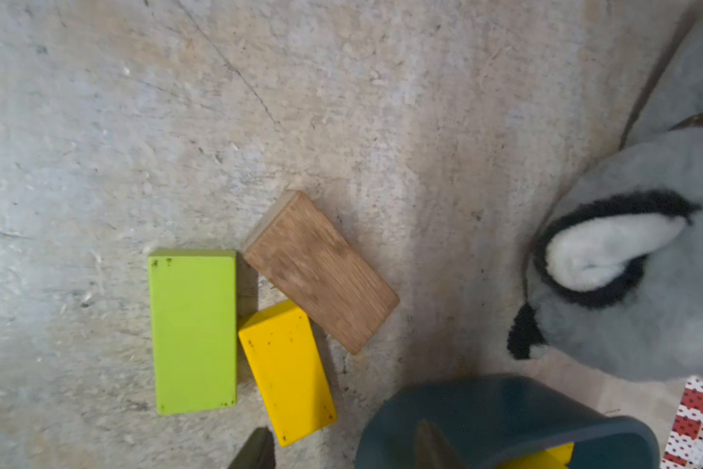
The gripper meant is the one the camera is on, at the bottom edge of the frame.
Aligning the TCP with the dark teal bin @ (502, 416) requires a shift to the right.
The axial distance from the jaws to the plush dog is 1.7 in.
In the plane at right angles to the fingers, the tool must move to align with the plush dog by 4.5 in right and 1.5 in up.
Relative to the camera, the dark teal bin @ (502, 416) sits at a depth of 5.6 in.
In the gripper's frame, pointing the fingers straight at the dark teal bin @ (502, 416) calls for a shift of 2.8 in right and 1.2 in down.
